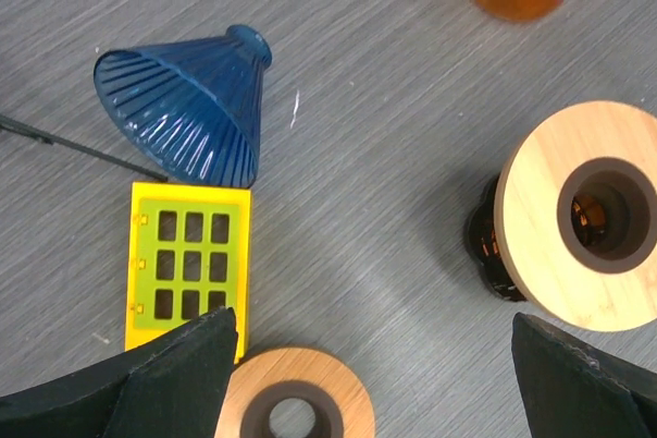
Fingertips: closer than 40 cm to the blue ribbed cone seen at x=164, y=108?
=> Yep
